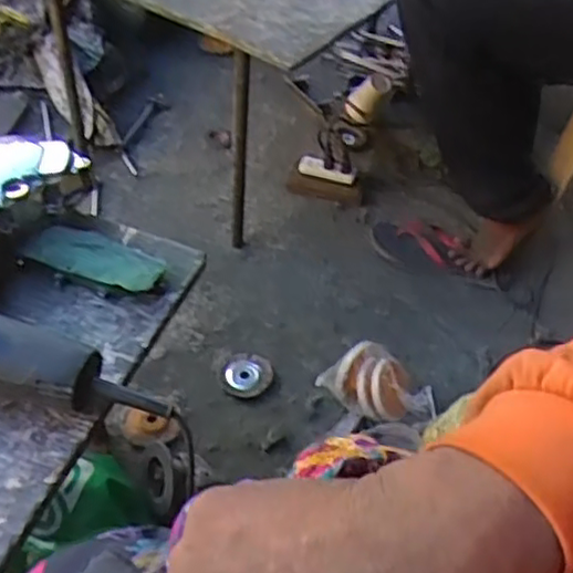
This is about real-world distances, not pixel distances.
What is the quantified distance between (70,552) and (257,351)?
2.531 ft

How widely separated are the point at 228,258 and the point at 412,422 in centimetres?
52.6

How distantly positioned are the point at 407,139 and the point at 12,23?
40.81 inches

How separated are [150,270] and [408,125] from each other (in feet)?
4.20

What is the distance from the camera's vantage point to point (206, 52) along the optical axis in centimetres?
207.9

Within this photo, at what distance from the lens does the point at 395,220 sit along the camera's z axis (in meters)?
1.52

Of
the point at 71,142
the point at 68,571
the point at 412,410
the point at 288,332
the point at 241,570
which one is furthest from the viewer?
the point at 71,142

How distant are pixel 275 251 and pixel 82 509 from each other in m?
0.67

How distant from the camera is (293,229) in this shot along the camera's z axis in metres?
1.49

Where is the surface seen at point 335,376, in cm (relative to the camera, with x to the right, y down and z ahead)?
(7.6, 13.9, 113.6)

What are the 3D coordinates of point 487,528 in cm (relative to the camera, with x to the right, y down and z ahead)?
(6.0, 7.3, 22.0)

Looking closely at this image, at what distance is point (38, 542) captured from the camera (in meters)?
0.87

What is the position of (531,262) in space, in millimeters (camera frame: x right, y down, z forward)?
(467, -45, 1413)

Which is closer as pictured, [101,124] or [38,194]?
[38,194]

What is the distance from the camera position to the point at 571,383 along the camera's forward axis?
0.853ft

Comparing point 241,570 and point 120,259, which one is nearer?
point 241,570

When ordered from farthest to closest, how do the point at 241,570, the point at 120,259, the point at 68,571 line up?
the point at 120,259 > the point at 68,571 > the point at 241,570

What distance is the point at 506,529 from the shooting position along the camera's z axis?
221 mm

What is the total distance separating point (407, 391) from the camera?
3.695 feet

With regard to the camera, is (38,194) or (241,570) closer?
(241,570)

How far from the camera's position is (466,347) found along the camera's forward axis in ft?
4.22

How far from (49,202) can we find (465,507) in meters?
0.66

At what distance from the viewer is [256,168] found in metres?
1.70
